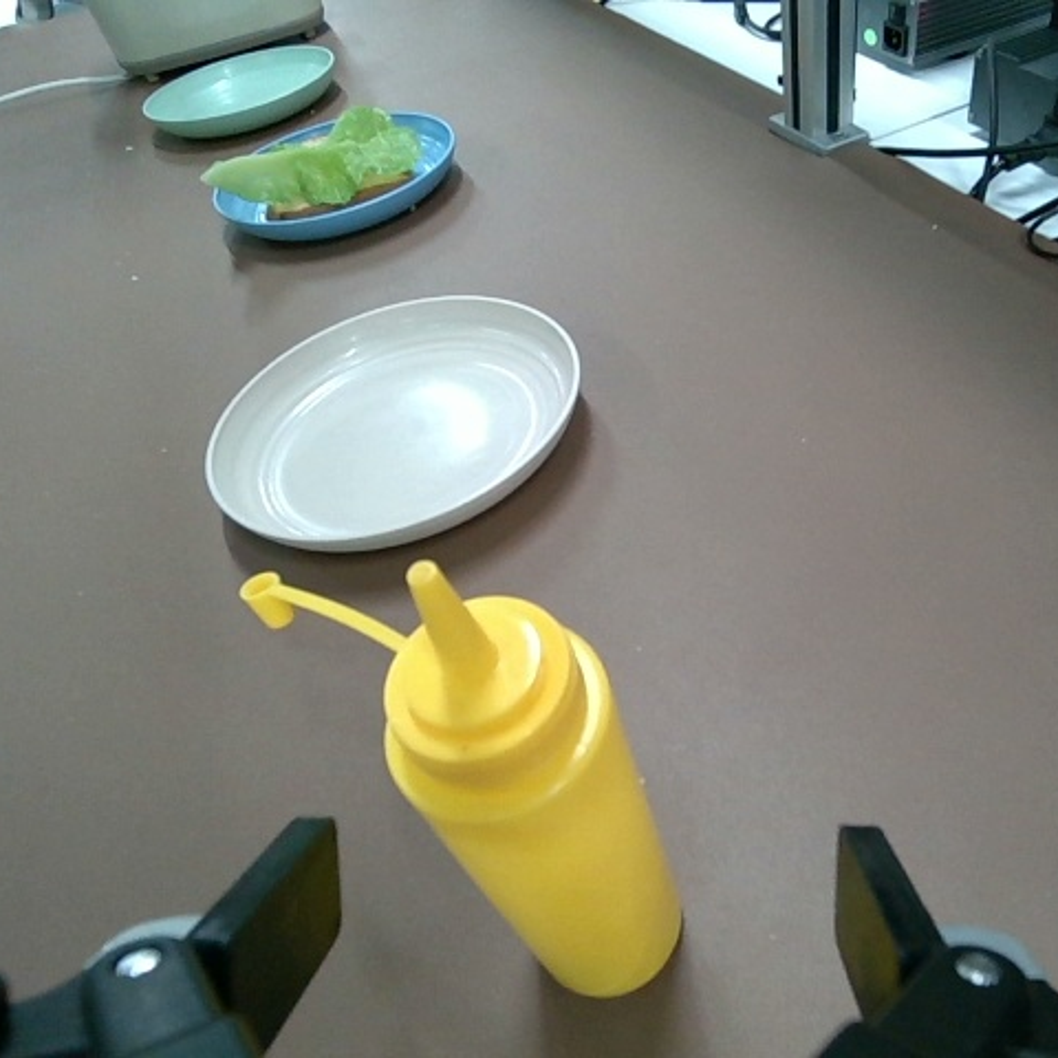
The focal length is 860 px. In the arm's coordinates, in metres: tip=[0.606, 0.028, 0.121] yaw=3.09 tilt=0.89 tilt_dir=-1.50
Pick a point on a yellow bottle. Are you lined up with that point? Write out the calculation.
Yellow bottle: at (505, 739)
Spot straight below the gripper: (678, 1022)
Error right in the image ≈ -0.013 m
Error up in the image ≈ 0.011 m
Image right, in the arm's axes = (cos(yaw), sin(yaw)) = (cos(3.09), sin(3.09)) = (-0.999, 0.052)
Image up, in the arm's axes = (-sin(yaw), cos(yaw)) = (-0.052, -0.999)
Move = error right × image right + error up × image up = -0.013 × (-0.999, 0.052) + 0.011 × (-0.052, -0.999) = (0.012, -0.012) m
Target = tip + move = (0.606, 0.028) + (0.012, -0.012) = (0.618, 0.016) m
Length of the move = √(0.012² + (-0.012)²) = 0.017 m
Lined up (within 0.02 m)? 0.017 < 0.02, so yes
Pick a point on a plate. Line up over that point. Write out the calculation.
Plate: at (413, 413)
Spot straight below the gripper: (678, 1022)
Error right in the image ≈ -0.136 m
Error up in the image ≈ 0.305 m
Image right, in the arm's axes = (cos(yaw), sin(yaw)) = (cos(3.09), sin(3.09)) = (-0.999, 0.052)
Image up, in the arm's axes = (-sin(yaw), cos(yaw)) = (-0.052, -0.999)
Move = error right × image right + error up × image up = -0.136 × (-0.999, 0.052) + 0.305 × (-0.052, -0.999) = (0.120, -0.312) m
Target = tip + move = (0.606, 0.028) + (0.120, -0.312) = (0.726, -0.284) m
Length of the move = √(0.120² + (-0.312)²) = 0.334 m
Lined up to begin with (within 0.02 m)? 0.334 ≥ 0.02, so no
